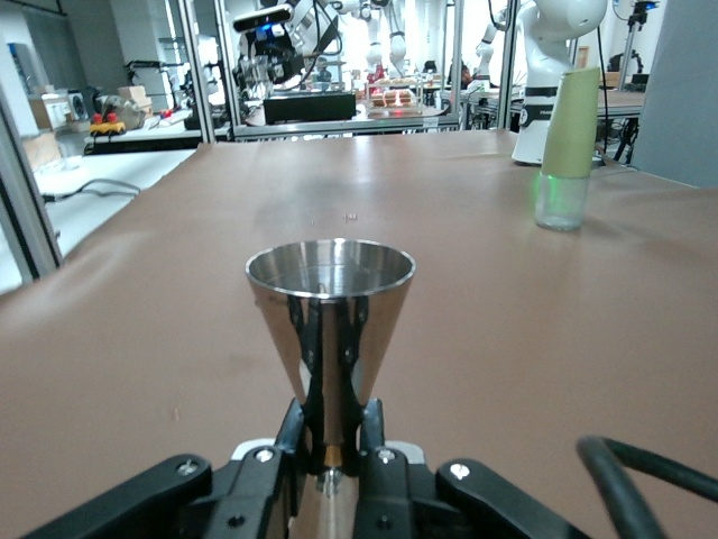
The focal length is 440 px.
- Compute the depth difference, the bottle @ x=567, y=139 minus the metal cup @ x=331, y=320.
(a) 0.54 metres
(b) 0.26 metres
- (a) 0.54 metres
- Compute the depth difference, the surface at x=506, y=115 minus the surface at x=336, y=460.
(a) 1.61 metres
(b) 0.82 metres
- (a) 1.61 metres
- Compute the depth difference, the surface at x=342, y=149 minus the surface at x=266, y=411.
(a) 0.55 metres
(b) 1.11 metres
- (b) 1.11 metres
